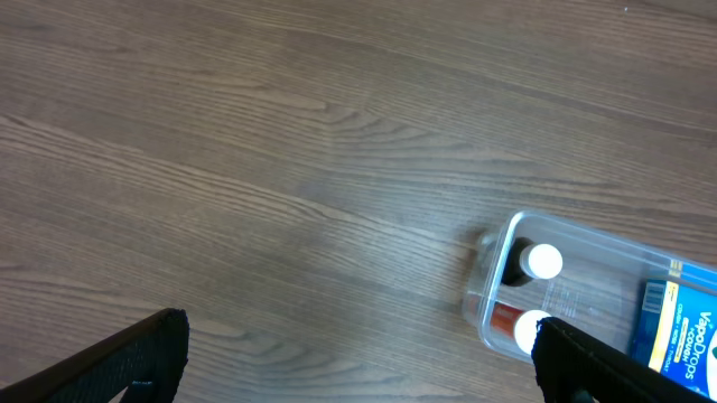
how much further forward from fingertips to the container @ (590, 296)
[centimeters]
26.2 centimeters
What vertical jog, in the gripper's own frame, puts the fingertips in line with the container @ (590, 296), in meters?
down by 0.213 meters
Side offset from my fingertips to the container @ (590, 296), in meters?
right by 0.271 meters
